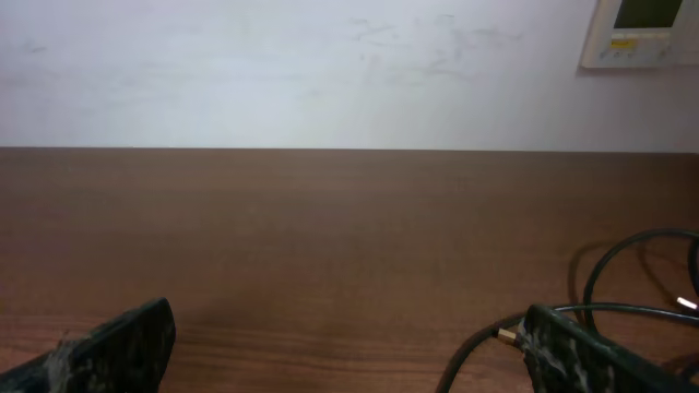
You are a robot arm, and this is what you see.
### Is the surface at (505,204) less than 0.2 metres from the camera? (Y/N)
N

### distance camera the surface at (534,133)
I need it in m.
0.605 metres

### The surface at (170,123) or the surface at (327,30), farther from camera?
the surface at (170,123)

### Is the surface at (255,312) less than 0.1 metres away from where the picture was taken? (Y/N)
N

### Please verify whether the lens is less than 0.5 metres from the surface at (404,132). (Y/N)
N

